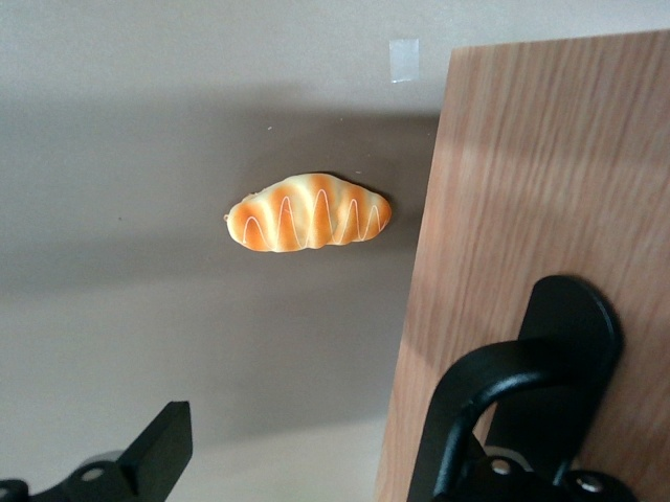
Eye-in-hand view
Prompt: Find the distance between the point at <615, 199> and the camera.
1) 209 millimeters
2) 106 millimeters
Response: 2) 106 millimeters

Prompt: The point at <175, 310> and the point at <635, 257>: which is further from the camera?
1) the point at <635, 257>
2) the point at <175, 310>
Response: 2) the point at <175, 310>

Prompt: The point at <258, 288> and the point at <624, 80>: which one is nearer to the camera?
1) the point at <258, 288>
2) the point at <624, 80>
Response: 2) the point at <624, 80>

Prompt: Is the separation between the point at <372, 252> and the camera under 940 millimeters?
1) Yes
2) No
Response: 1) Yes

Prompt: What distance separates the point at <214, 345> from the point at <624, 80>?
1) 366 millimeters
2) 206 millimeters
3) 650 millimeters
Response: 1) 366 millimeters

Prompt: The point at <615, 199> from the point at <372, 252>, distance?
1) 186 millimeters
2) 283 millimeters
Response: 2) 283 millimeters

